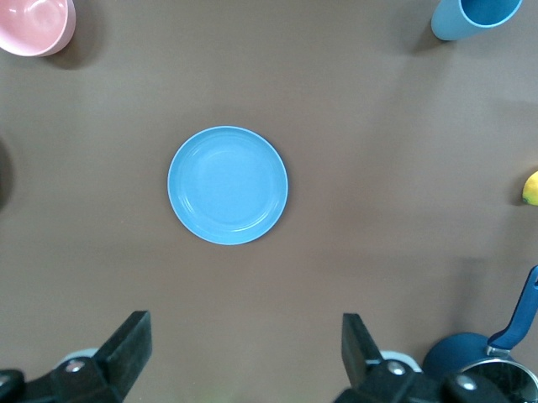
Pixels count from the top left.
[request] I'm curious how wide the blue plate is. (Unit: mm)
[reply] 205 mm
